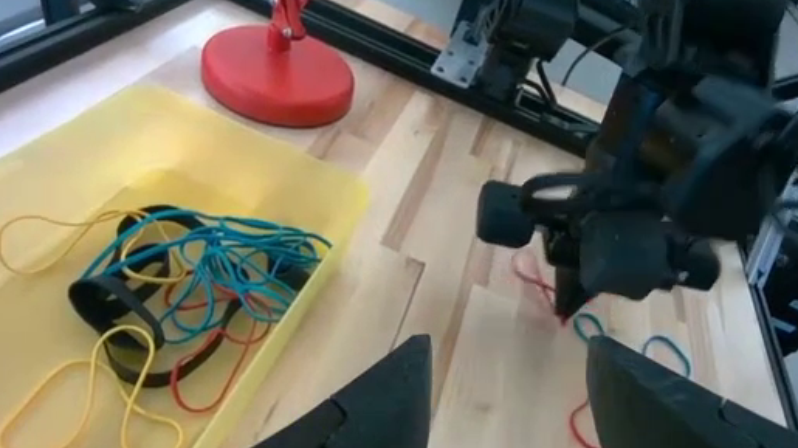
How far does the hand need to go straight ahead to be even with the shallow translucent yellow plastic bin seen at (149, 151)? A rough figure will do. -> Approx. 0.30 meters.
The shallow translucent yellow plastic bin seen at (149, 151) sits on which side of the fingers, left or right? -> Left.
